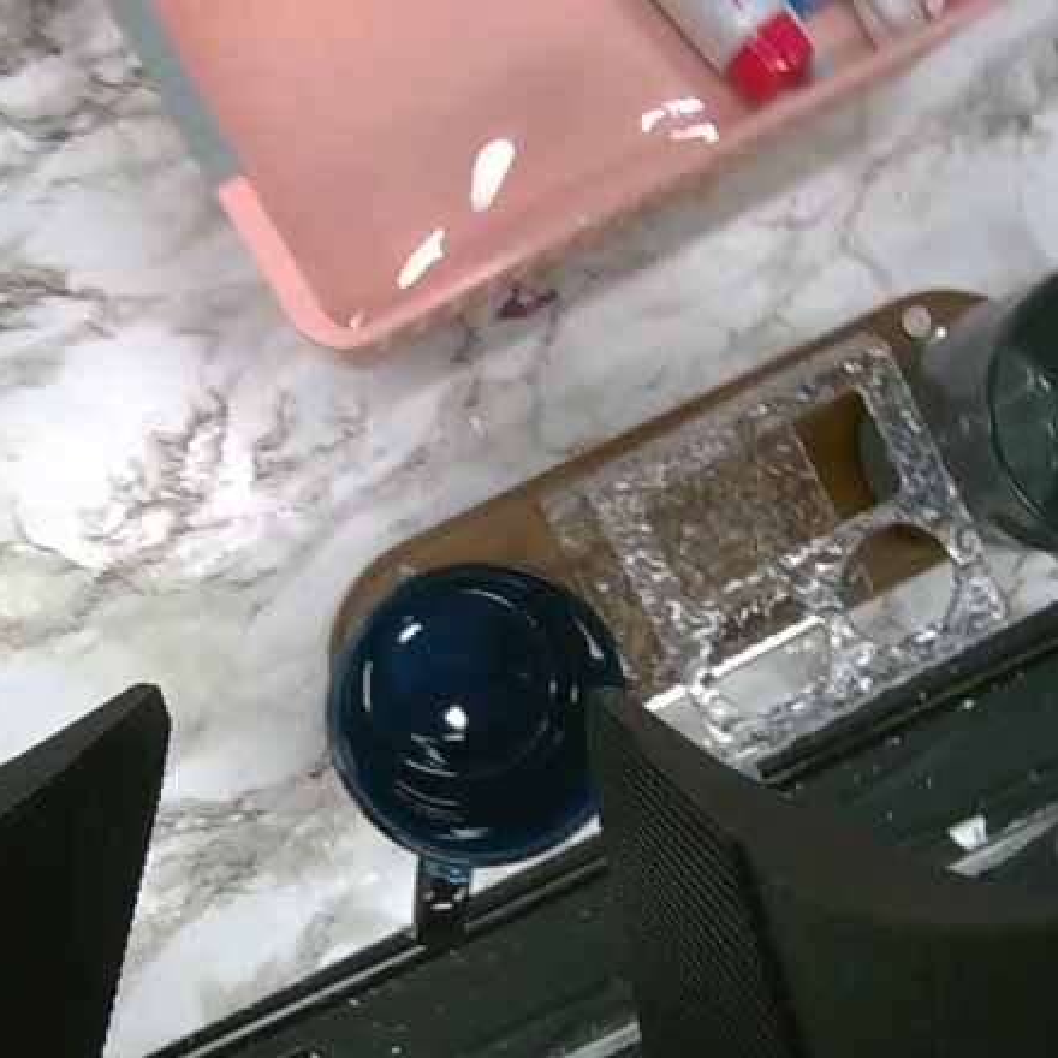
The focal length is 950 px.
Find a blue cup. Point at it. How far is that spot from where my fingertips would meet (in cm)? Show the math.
Where the fingertips would meet: at (376, 708), depth ~ 14.9 cm
Blue cup: at (455, 710), depth ~ 35.2 cm
Forward = object depth - fingertip depth = 35.2 - 14.9 = 20.3 cm
Right of the fingertips ~ 2.0 cm
Down from the fingertips ~ 2.7 cm
Total distance = sqrt(forward**2 + right**2 + down**2) = sqrt(20.3**2 + 2.0**2 + 2.7**2) = 20.6 cm
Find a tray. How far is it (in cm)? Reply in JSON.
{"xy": [402, 155], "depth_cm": 37.4}
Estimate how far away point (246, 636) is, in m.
0.38
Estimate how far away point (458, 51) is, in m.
0.37
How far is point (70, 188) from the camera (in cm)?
37.0
